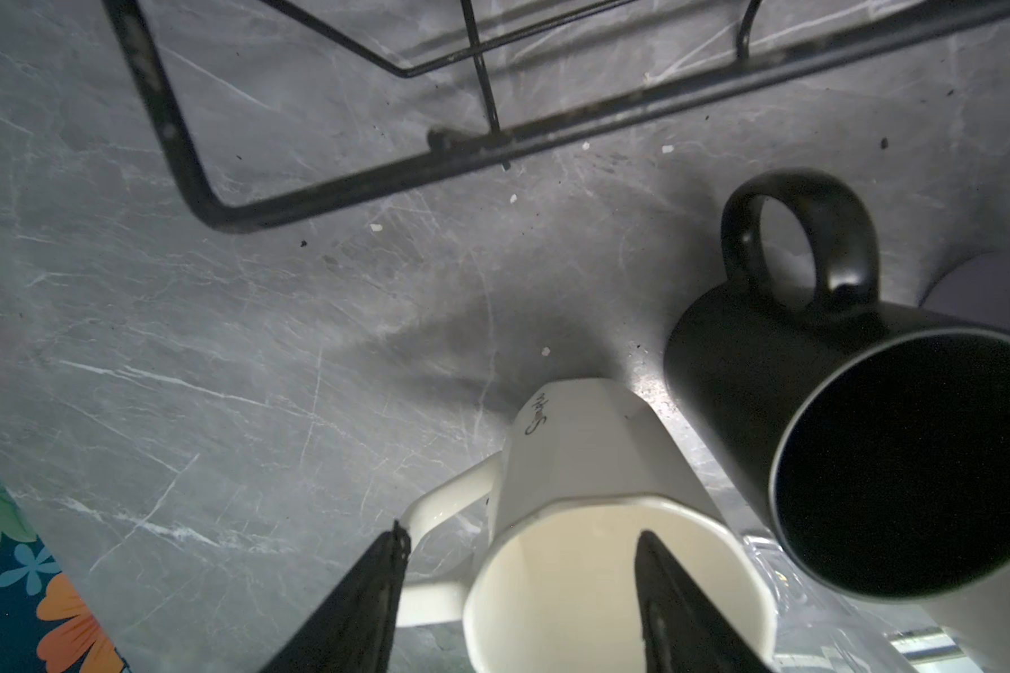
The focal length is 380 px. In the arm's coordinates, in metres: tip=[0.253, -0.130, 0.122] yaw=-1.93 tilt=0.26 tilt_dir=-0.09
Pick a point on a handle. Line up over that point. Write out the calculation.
Handle: at (826, 205)
Spot straight below the gripper: (518, 541)
Error right in the image ~ 0.085 m
Error up in the image ~ 0.080 m
Image right, in the arm's axes = (cos(yaw), sin(yaw)) = (cos(-1.93), sin(-1.93)) = (-0.352, -0.936)
Image up, in the arm's axes = (-sin(yaw), cos(yaw)) = (0.936, -0.352)
Move = error right * image right + error up * image up = 0.085 * (-0.352, -0.936) + 0.080 * (0.936, -0.352) = (0.045, -0.108) m
New position = tip + move = (0.253, -0.130) + (0.045, -0.108) = (0.298, -0.238) m
Distance to move = sqrt(0.045**2 + (-0.108)**2) = 0.117 m
Already lined up (within 0.02 m)? 0.117 >= 0.02, so no
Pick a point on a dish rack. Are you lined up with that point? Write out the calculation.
Dish rack: at (943, 15)
Spot straight below the gripper: (518, 541)
Error right in the image ~ 0.066 m
Error up in the image ~ 0.102 m
Image right, in the arm's axes = (cos(yaw), sin(yaw)) = (cos(-1.93), sin(-1.93)) = (-0.352, -0.936)
Image up, in the arm's axes = (-sin(yaw), cos(yaw)) = (0.936, -0.352)
Move = error right * image right + error up * image up = 0.066 * (-0.352, -0.936) + 0.102 * (0.936, -0.352) = (0.072, -0.098) m
New position = tip + move = (0.253, -0.130) + (0.072, -0.098) = (0.325, -0.228) m
Distance to move = sqrt(0.072**2 + (-0.098)**2) = 0.122 m
Lined up (within 0.02 m)? 0.122 >= 0.02, so no
